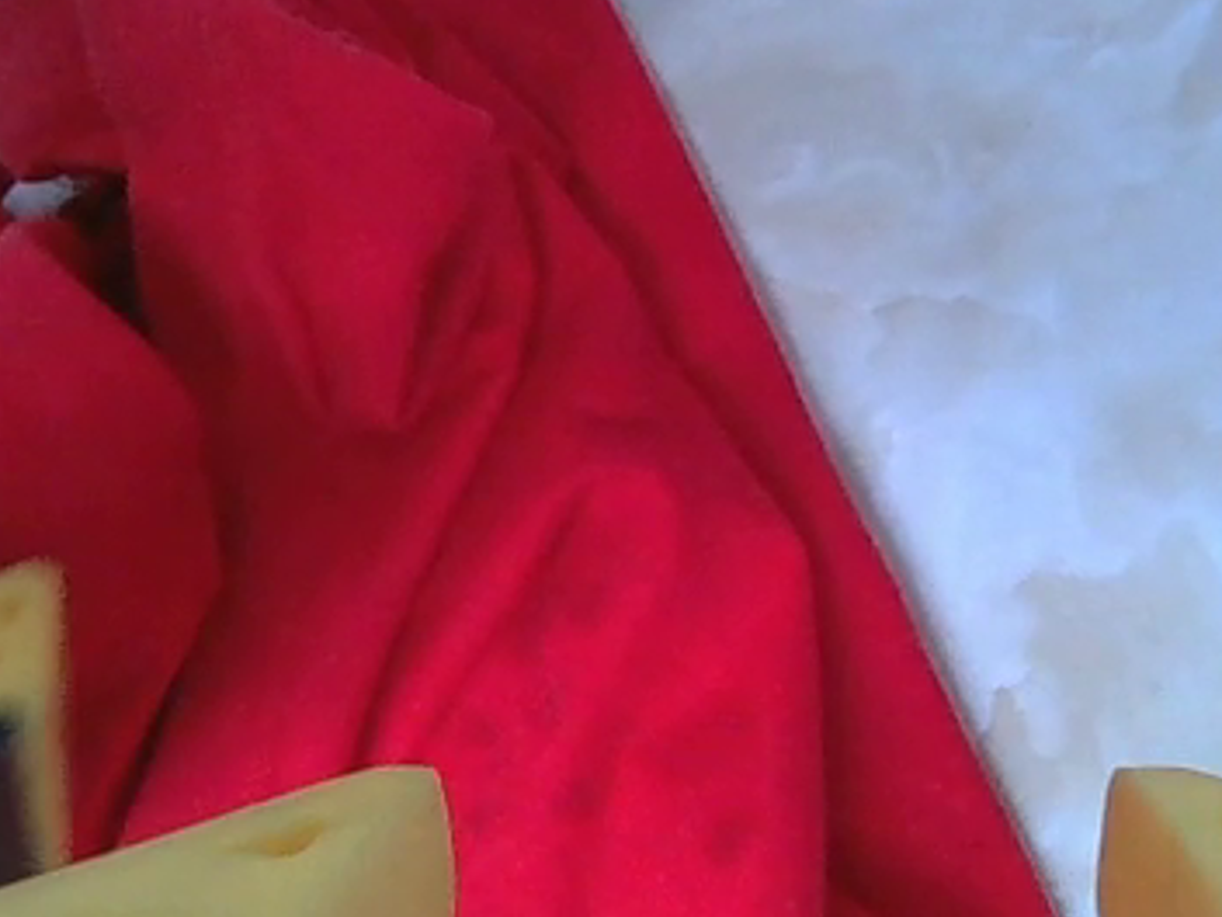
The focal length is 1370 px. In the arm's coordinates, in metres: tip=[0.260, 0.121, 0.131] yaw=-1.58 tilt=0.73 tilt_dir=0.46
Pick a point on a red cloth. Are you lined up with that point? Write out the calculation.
Red cloth: at (387, 401)
Spot straight below the gripper: (1079, 696)
Error right in the image ≈ -0.093 m
Error up in the image ≈ 0.044 m
Image right, in the arm's axes = (cos(yaw), sin(yaw)) = (cos(-1.58), sin(-1.58)) = (-0.009, -1.000)
Image up, in the arm's axes = (-sin(yaw), cos(yaw)) = (1.000, -0.009)
Move = error right · image right + error up · image up = -0.093 · (-0.009, -1.000) + 0.044 · (1.000, -0.009) = (0.045, 0.093) m
New position = tip + move = (0.260, 0.121) + (0.045, 0.093) = (0.305, 0.214) m
Length of the move = √(0.045² + 0.093²) = 0.103 m
Lined up (within 0.02 m)? 0.103 ≥ 0.02, so no
